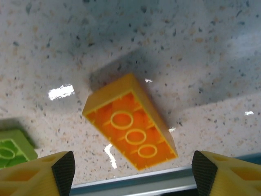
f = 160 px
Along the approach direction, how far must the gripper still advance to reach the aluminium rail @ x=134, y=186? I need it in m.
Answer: 0.059 m.
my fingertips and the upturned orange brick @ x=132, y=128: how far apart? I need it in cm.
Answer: 1.8 cm.
